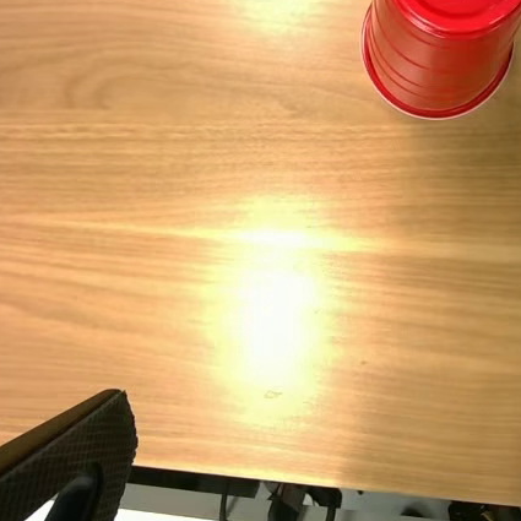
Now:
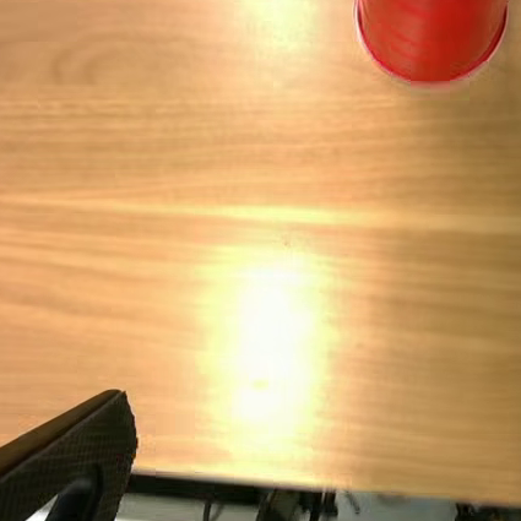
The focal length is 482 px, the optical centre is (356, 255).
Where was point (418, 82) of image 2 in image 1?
[422, 113]
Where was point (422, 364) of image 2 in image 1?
[421, 381]
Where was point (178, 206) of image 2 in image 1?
[190, 229]
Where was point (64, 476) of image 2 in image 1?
on the gripper
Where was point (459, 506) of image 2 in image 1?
[453, 501]
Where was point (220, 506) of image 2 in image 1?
[234, 499]
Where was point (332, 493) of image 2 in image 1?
[336, 489]
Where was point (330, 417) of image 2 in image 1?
[334, 425]
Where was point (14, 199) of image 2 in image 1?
[33, 219]
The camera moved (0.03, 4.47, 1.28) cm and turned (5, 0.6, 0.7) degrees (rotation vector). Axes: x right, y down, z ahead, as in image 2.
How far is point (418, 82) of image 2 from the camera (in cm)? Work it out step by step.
Match in image 1: (422, 113)
Lens distortion: small
Corrected for the turn = (422, 113) rotated by (-5, -0.6, -0.7) degrees = (414, 157)
Shift in y = 157 - 82 = 75 px
Pixels from centre = 157 - 255 = -98 px
Depth = (focal length * move down - pixels from centre * move ahead) / shift = (482 * 4.47 - (-98) * 1.28) / 75 = (2154.54 - (-125.44)) / 75 = 2279.98 / 75 = 30.4 cm
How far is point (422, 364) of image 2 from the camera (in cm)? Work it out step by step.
Match in image 1: (421, 381)
Lens distortion: small
Corrected for the turn = (421, 381) rotated by (-5, -0.6, -0.7) degrees = (419, 426)
Shift in y = 426 - 364 = 62 px
Pixels from centre = 426 - 255 = 171 px
Depth = (focal length * move down - pixels from centre * move ahead) / shift = (482 * 4.47 - 171 * 1.28) / 62 = (2154.54 - 218.88) / 62 = 1935.66 / 62 = 31.2 cm
